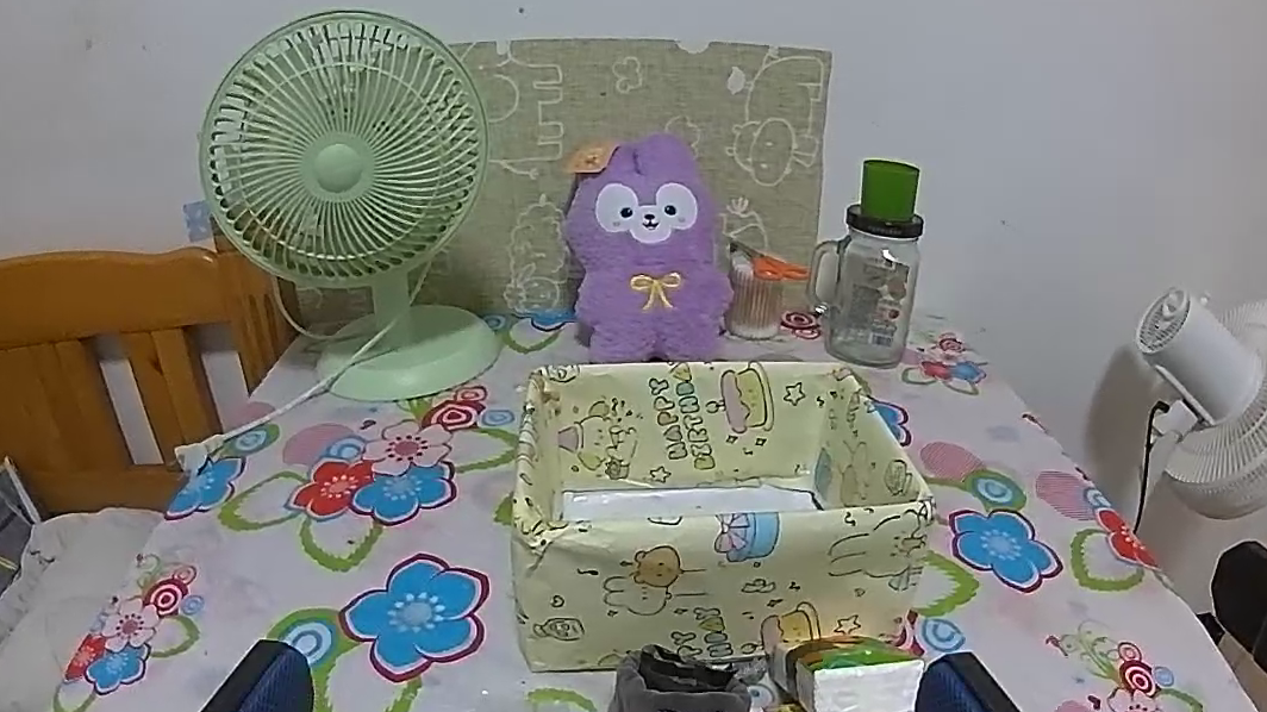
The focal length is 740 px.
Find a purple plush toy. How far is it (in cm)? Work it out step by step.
Position in the image: (650, 255)
Edge pixels: (574, 262), (721, 240)
Size in pixels = sqrt((721 - 574)**2 + (262 - 240)**2) = 149 px
True size ~ 13.7 cm
Distance = focal length * true size / size in pixels = 740 * 13.7 / 149 = 68.0 cm
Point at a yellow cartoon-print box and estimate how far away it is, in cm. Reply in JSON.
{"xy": [722, 523], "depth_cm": 31.4}
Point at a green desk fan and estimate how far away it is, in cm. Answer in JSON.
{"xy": [354, 200], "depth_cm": 48.3}
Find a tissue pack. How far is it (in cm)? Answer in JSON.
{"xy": [847, 678], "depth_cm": 29.0}
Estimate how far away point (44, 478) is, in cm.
82.1
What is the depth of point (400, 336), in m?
0.650
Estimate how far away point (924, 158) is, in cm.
69.3
